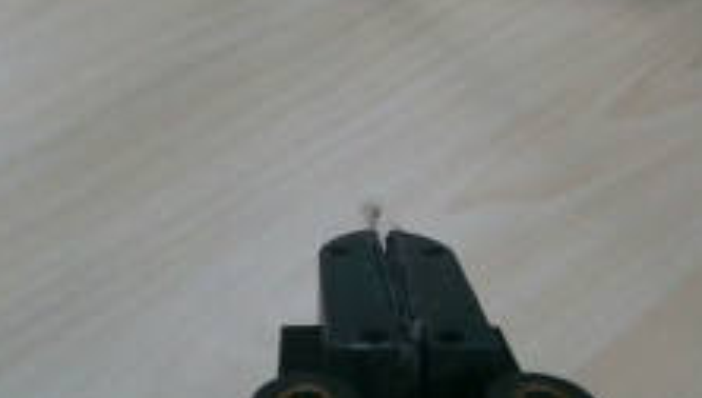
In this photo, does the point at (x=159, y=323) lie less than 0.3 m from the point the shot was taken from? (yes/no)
yes

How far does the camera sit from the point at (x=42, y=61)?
around 25.4 cm

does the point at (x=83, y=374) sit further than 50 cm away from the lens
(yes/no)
no

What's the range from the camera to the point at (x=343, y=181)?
around 25.1 cm

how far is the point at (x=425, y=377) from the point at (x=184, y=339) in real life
around 14.8 cm

